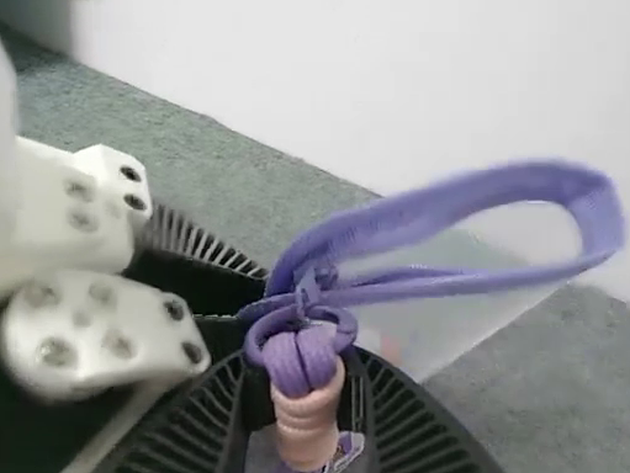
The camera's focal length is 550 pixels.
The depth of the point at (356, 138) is 0.524 meters.
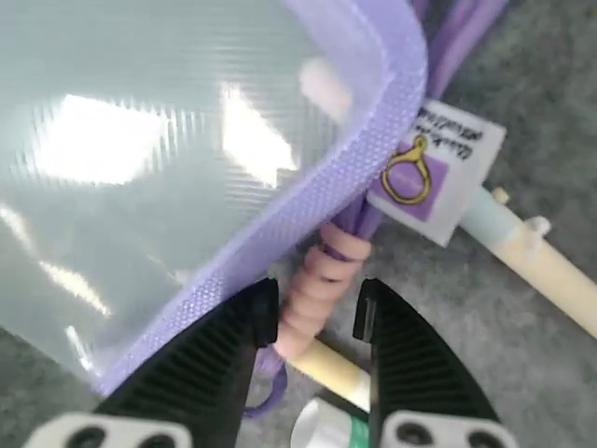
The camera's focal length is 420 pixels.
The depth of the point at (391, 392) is 0.085 meters.
